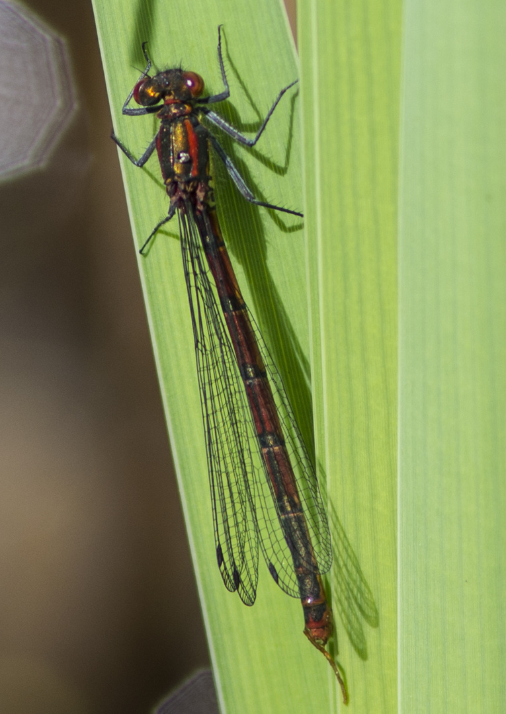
What is the maximum extent of the damselfly at pixel x=237, y=371?
0.039 metres
I want to know how far the damselfly at pixel x=237, y=371 is from the camera.
0.046 metres
